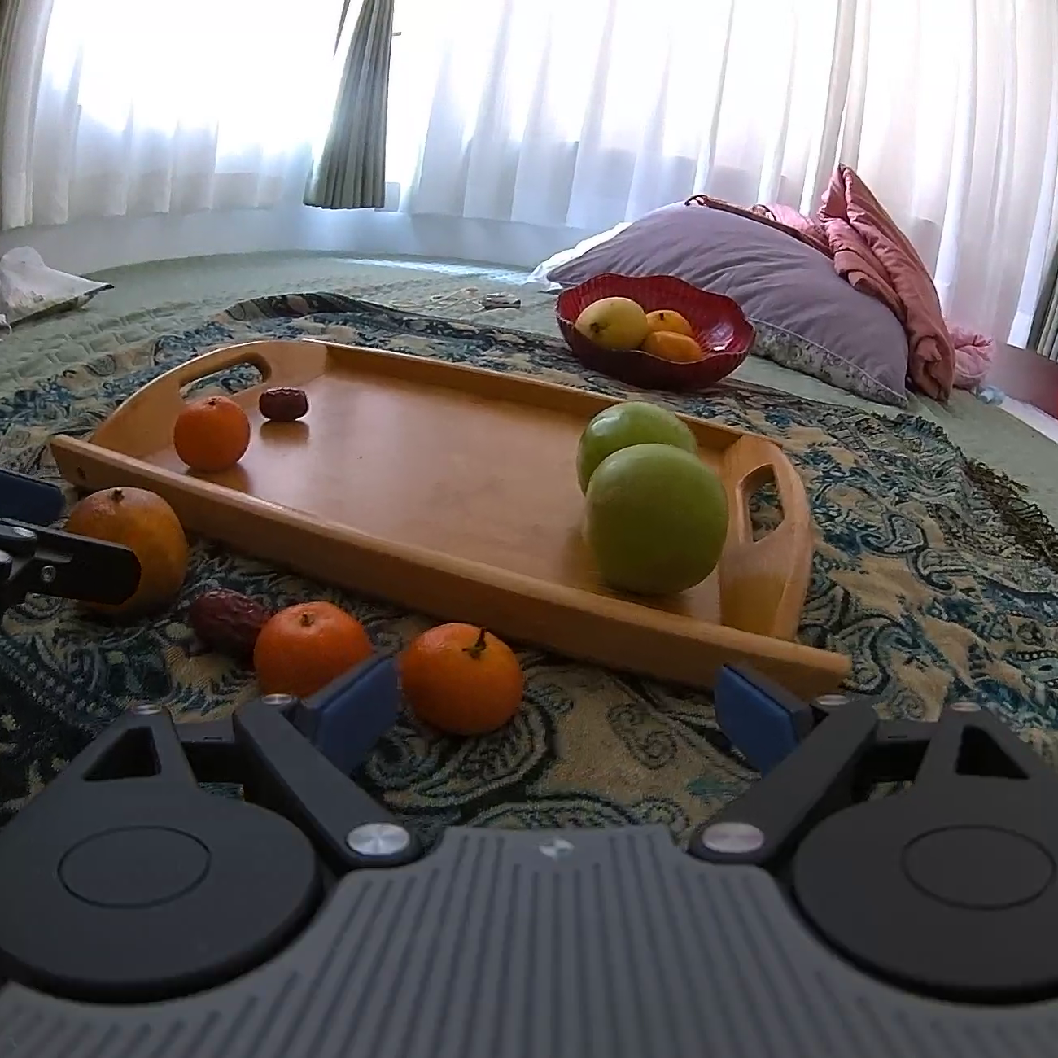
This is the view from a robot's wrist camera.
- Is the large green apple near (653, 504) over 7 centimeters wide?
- No.
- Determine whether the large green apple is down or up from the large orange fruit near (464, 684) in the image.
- Up.
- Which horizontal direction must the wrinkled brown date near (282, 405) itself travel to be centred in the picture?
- Right.
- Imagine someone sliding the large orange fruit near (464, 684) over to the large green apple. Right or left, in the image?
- Right.
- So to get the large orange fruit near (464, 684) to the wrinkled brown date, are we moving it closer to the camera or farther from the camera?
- Farther.
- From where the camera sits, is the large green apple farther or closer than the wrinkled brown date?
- Closer.
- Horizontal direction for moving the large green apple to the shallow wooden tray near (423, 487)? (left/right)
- Left.
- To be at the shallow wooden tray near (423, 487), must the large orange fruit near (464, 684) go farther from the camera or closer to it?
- Farther.
